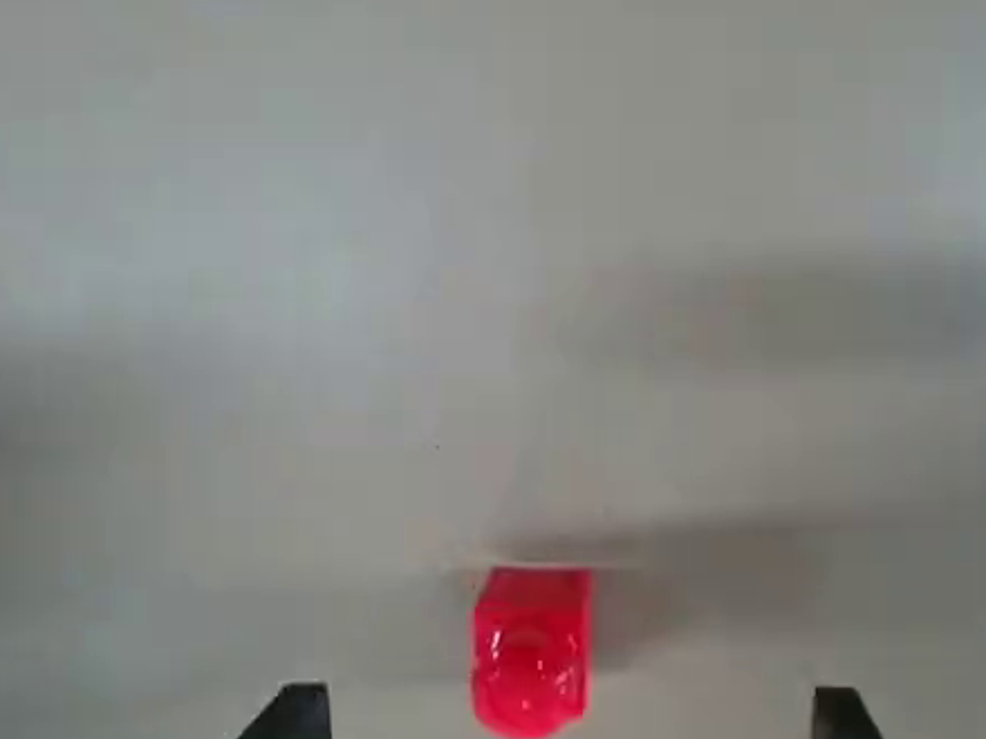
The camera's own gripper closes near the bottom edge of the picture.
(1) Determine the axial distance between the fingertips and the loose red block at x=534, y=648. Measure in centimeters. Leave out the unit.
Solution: 6.8
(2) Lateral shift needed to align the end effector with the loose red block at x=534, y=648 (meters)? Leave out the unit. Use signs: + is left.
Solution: 0.016
